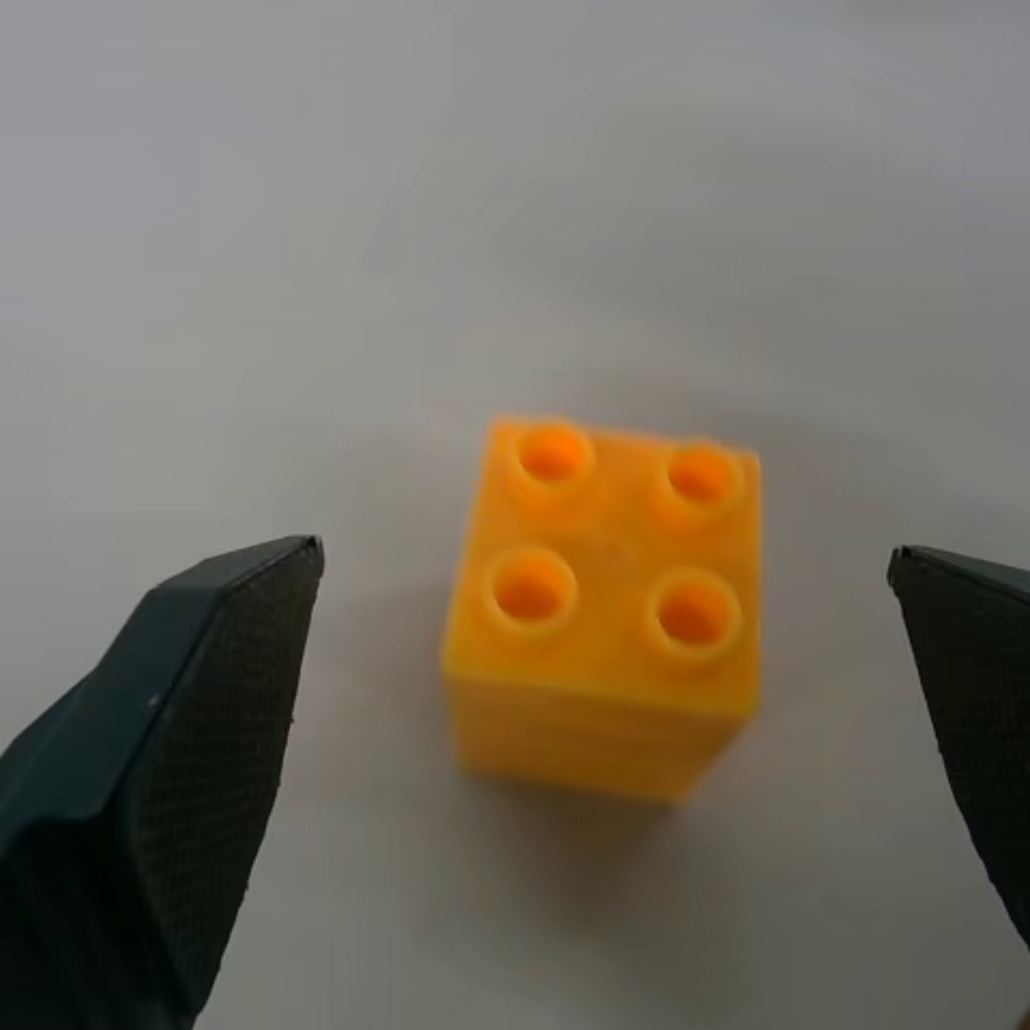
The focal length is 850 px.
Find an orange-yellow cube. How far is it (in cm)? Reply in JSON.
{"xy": [606, 608], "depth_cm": 9.0}
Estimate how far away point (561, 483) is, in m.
0.098
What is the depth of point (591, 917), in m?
0.102
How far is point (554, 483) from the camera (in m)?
0.098
